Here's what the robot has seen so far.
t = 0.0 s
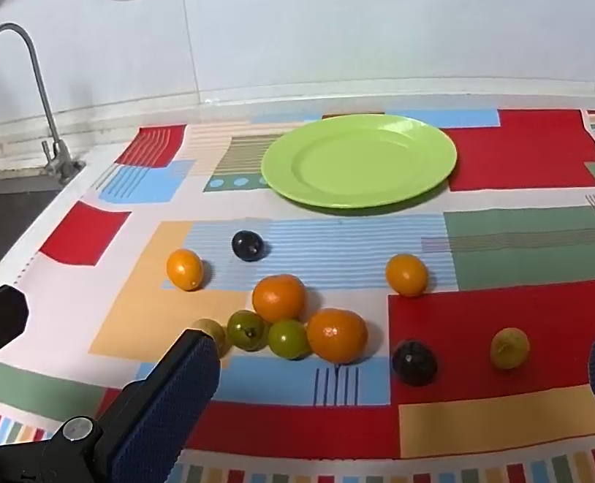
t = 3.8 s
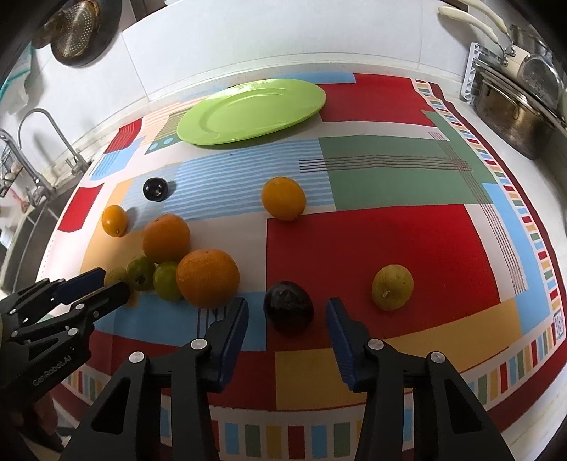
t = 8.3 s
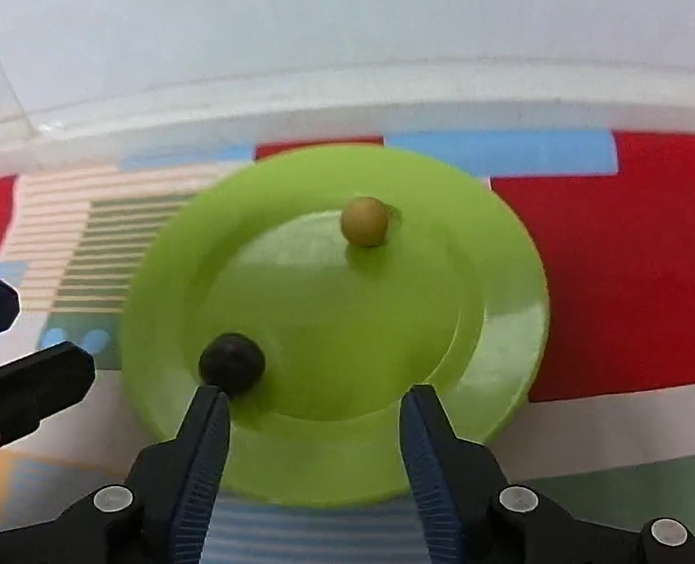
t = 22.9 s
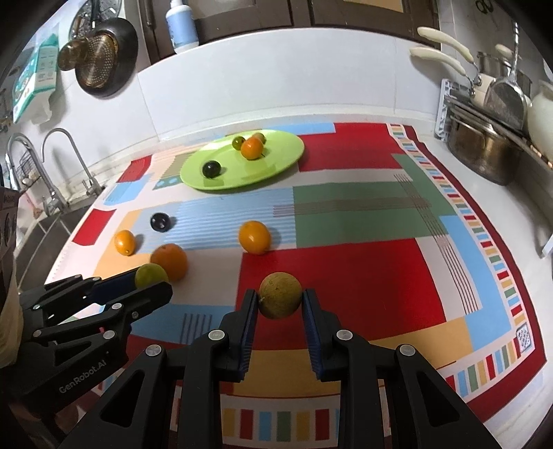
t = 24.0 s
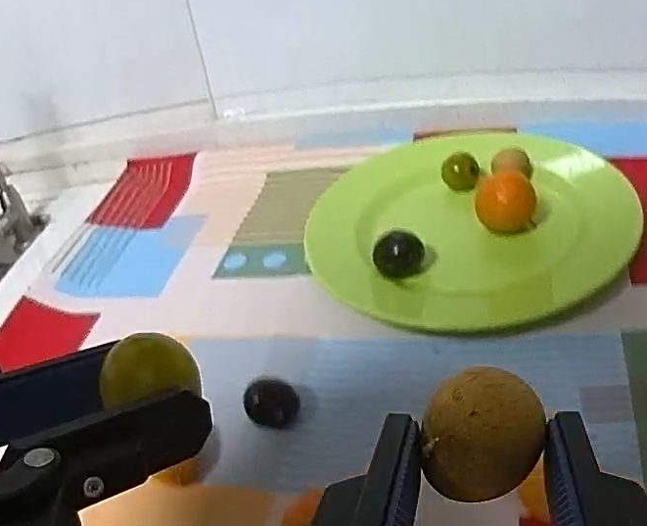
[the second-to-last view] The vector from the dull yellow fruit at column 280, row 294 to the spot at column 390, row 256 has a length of 0.138 meters.
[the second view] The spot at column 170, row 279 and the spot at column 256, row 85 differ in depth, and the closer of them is the spot at column 170, row 279.
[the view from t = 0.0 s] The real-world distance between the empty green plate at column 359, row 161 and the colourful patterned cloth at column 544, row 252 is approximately 0.239 meters.
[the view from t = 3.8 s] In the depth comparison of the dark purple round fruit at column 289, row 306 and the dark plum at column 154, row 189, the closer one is the dark purple round fruit.
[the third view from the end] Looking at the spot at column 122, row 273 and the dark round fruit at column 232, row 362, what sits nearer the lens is the dark round fruit at column 232, row 362.
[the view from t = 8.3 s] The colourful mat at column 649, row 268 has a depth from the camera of 0.267 meters.
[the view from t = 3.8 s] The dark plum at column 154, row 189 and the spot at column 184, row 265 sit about 0.122 meters from each other.
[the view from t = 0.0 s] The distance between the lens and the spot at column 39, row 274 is 0.414 meters.
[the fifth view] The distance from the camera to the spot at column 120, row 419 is 0.129 meters.
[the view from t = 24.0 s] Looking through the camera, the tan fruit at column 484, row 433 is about 0.105 meters away.
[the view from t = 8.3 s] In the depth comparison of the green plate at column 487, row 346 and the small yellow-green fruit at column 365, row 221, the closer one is the green plate.
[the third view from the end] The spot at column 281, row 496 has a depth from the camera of 0.201 meters.
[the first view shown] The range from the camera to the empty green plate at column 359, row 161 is 0.508 meters.
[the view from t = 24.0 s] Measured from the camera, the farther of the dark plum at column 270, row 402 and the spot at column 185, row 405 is the dark plum at column 270, row 402.
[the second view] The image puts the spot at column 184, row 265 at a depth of 0.121 meters.
